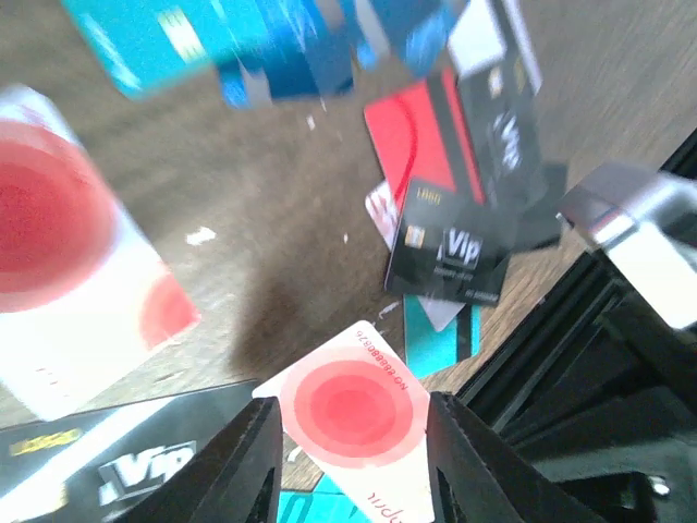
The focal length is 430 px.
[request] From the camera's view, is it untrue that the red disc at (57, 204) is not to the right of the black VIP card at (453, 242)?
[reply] no
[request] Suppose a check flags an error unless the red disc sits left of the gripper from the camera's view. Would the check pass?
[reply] yes
